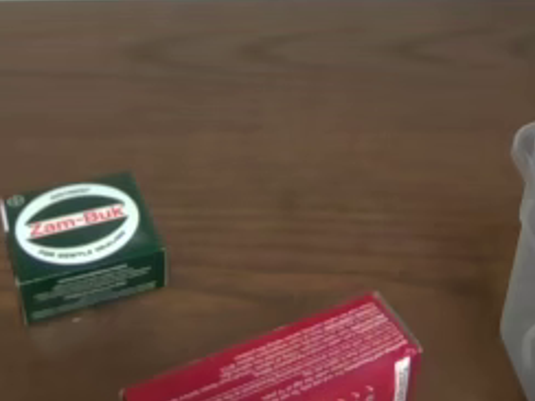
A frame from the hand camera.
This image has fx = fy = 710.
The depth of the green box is 12.3 inches.
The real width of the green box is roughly 2.5 inches.
